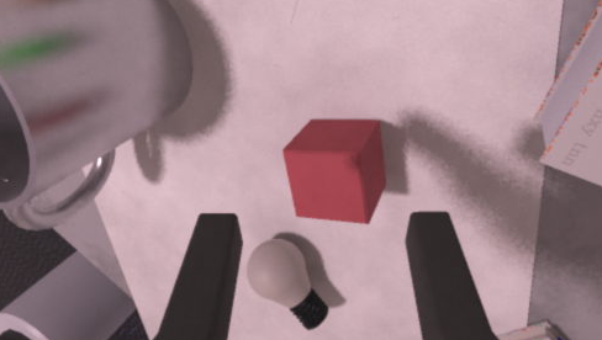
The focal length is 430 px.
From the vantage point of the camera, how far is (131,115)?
184 mm

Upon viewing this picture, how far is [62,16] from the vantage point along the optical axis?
155 millimetres

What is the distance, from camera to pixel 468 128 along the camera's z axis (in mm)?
172

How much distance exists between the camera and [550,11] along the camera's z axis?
0.139 m

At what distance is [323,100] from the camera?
19.2cm

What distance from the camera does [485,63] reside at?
15.6cm

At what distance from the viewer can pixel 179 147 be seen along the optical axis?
243 mm

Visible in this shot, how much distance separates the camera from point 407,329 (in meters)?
0.244
